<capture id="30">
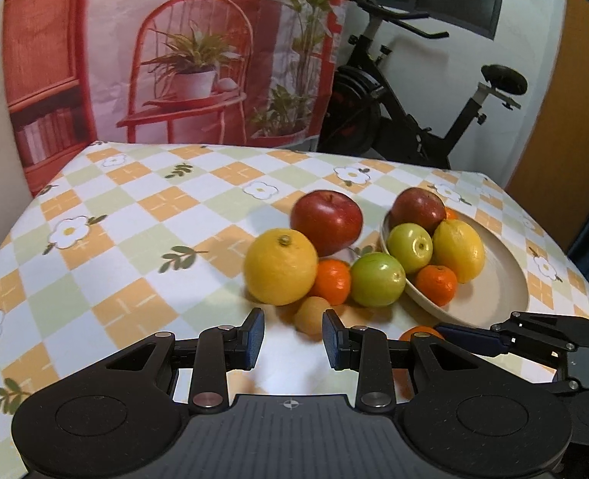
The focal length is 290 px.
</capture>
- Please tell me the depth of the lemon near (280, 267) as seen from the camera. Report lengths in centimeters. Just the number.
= 18.7
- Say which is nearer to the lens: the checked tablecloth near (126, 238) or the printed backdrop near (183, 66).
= checked tablecloth
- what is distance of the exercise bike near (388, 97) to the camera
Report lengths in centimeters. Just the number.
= 115.4
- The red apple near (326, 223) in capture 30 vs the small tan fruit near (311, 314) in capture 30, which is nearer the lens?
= small tan fruit
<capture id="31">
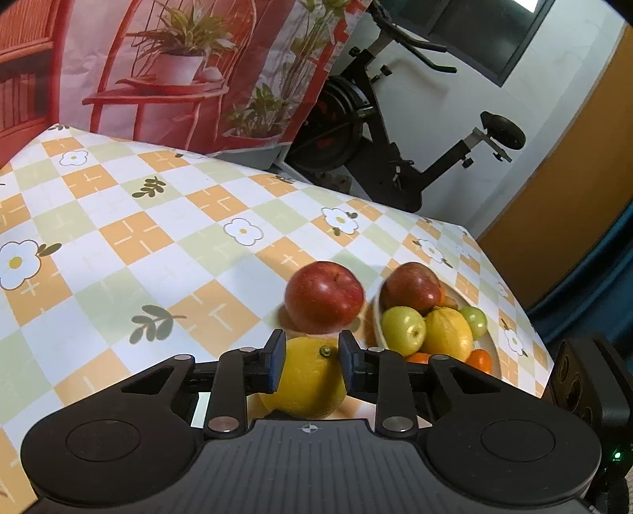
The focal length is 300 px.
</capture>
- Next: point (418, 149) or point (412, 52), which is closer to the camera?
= point (412, 52)
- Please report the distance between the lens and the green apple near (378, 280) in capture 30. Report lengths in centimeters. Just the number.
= 20.8
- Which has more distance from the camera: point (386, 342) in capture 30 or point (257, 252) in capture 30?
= point (257, 252) in capture 30
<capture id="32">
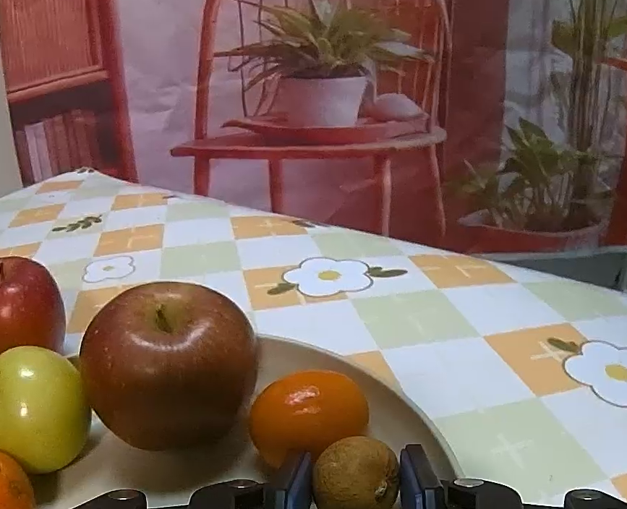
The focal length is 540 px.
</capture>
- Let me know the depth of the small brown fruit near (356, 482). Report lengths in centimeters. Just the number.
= 12.3
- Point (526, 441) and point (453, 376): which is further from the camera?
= point (453, 376)
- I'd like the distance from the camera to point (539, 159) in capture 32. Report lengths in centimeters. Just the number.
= 95.8
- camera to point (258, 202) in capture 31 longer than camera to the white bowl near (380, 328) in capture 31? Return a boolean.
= true
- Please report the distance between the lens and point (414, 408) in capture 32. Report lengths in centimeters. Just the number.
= 17.2
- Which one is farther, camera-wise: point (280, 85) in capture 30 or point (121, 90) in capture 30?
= point (280, 85) in capture 30
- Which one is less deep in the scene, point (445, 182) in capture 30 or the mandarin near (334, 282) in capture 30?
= mandarin near (334, 282) in capture 30
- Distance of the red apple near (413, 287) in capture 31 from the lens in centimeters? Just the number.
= 27.6
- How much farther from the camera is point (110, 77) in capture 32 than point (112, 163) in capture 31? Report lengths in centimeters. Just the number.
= 50.1
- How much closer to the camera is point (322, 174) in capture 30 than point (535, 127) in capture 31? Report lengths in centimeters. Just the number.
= 56.4
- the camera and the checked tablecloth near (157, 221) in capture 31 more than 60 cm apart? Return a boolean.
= false
